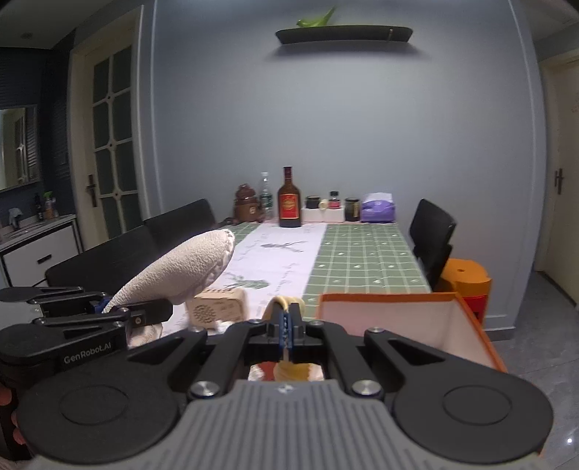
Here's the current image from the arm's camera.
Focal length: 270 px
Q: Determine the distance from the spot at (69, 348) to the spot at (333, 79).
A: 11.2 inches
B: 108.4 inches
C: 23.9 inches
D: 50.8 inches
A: D
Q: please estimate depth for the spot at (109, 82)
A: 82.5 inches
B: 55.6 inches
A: B
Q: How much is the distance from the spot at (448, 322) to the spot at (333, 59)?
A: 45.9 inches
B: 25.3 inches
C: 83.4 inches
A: A
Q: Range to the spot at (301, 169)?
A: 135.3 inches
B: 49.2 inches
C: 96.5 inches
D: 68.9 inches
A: B
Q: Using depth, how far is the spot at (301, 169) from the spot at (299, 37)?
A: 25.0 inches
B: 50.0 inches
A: A
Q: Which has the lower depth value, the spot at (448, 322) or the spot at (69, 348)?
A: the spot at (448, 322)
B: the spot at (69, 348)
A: B
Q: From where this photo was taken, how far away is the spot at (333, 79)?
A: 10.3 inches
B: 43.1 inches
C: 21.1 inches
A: B
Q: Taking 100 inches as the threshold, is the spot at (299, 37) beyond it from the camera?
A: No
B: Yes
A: A
